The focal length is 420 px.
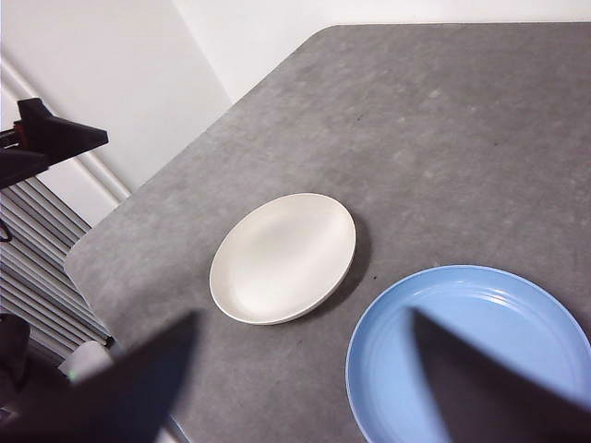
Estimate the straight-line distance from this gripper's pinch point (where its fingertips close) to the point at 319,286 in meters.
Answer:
0.362

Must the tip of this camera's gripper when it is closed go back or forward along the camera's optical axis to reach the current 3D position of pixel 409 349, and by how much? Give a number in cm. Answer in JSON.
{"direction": "forward", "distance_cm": 27.1}

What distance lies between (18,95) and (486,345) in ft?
4.255

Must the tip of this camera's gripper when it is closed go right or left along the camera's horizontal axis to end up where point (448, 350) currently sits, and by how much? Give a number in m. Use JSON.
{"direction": "right", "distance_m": 0.031}

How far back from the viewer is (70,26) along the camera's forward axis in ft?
3.786

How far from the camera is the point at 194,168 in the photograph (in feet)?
2.570

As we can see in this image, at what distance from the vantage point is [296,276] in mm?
505

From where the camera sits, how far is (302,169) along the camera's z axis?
2.146ft

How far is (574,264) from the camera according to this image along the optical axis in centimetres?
39.2

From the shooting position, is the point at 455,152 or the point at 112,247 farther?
the point at 112,247

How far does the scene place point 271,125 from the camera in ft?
2.544

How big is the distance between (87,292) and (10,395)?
20.6 cm

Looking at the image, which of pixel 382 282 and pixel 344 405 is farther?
pixel 382 282

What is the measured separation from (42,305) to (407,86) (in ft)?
4.402

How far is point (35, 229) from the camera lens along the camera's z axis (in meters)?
1.283

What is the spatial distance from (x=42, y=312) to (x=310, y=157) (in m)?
1.210

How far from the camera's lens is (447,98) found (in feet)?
2.045

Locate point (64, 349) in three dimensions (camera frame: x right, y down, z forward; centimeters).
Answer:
(-84.8, 46.0, 148.7)

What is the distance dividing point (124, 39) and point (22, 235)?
0.669m

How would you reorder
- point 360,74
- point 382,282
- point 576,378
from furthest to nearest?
1. point 360,74
2. point 382,282
3. point 576,378

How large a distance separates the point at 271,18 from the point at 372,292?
87.8 centimetres

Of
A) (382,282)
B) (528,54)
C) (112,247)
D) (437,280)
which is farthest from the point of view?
(112,247)

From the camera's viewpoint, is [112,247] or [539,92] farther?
[112,247]

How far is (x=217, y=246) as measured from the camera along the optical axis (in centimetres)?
61.7

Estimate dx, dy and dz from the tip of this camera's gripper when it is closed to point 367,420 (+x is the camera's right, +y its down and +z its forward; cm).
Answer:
(5.5, 14.4, 23.8)

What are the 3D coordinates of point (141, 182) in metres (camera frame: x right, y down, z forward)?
(-0.564, -0.133, 1.461)

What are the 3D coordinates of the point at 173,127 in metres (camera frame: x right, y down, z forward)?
(-0.455, -0.325, 1.463)
